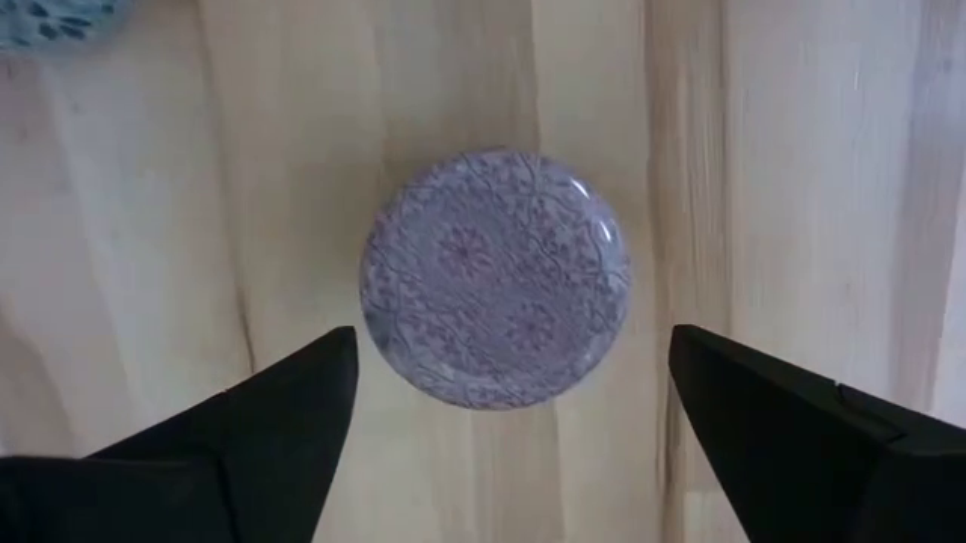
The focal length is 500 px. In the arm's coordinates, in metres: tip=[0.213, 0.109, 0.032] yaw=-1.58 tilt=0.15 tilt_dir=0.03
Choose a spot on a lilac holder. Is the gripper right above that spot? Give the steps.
Lilac holder: at (494, 278)
Where the gripper would land: (528, 350)
Gap right in the image ≈ -0.008 m
Gap up in the image ≈ 0.016 m
Image right, in the arm's axes = (cos(yaw), sin(yaw)) = (cos(-1.58), sin(-1.58)) = (-0.009, -1.000)
Image up, in the arm's axes = (-sin(yaw), cos(yaw)) = (1.000, -0.009)
Move = gap right × image right + gap up × image up = -0.008 × (-0.009, -1.000) + 0.016 × (1.000, -0.009) = (0.016, 0.008) m
Goal = tip + move = (0.213, 0.109) + (0.016, 0.008) = (0.229, 0.117) m
Distance to move = √(0.016² + 0.008²) = 0.018 m
Lined up (within 0.02 m)? 0.018 < 0.02, so yes
